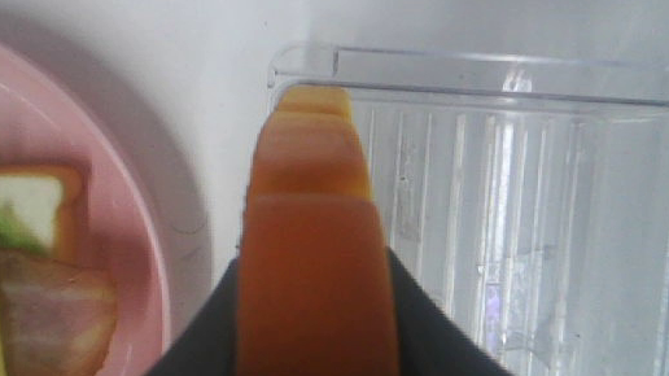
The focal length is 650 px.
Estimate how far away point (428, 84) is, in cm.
24.5
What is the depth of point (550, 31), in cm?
24.5
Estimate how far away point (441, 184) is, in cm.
25.1
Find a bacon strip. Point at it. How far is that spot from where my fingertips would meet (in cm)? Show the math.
Where the fingertips would meet: pixel (300, 298), depth ≈ 12.0 cm
Bacon strip: pixel (56, 306), depth ≈ 22.3 cm
Forward = object depth − fingertip depth = 22.3 − 12.0 = 10.3 cm
Right of the fingertips ≈ -8.3 cm
Down from the fingertips ≈ 2.9 cm
Distance = √(forward² + right² + down²) = √(10.3² + (-8.3)² + 2.9²) = 13.5 cm
